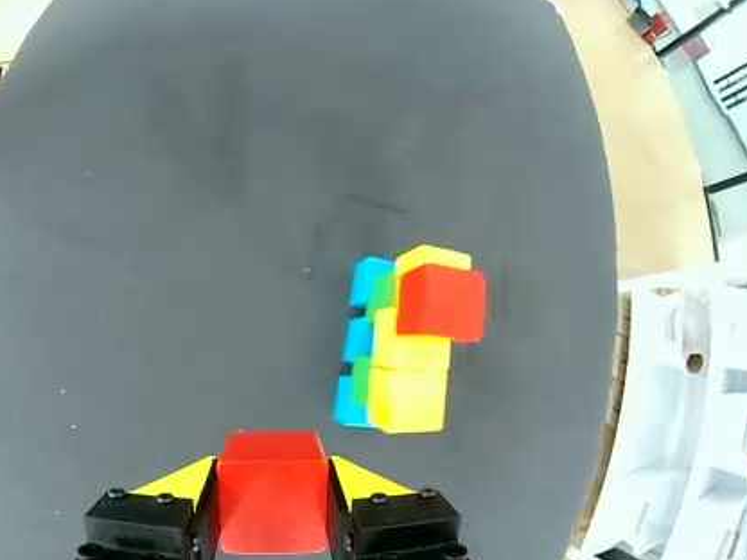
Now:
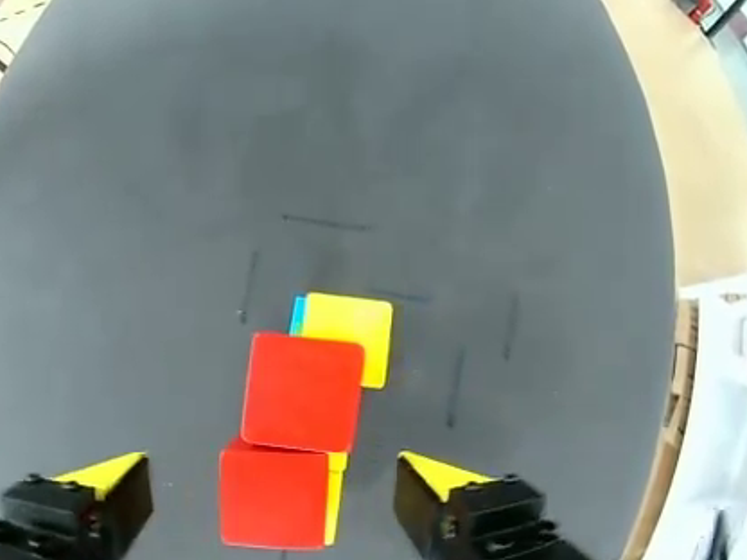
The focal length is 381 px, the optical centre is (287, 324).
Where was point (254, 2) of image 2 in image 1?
[294, 7]
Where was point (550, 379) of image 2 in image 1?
[531, 332]
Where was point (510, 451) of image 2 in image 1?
[507, 387]
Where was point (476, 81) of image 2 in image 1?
[475, 102]
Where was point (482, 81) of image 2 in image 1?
[479, 103]
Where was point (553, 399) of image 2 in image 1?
[534, 347]
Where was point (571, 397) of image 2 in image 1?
[546, 347]
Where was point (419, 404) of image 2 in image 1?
hidden
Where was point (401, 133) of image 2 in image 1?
[422, 139]
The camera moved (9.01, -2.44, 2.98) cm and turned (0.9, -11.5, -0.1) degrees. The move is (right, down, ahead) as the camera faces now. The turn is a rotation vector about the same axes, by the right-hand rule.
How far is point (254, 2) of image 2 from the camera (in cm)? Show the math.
Same point in image 1: (294, 7)
Lens distortion: too large to triangulate
Estimated depth ≈ 23.8 cm
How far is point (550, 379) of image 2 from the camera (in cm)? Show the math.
Same point in image 1: (531, 332)
Lens distortion: too large to triangulate
Estimated depth ≈ 19.9 cm
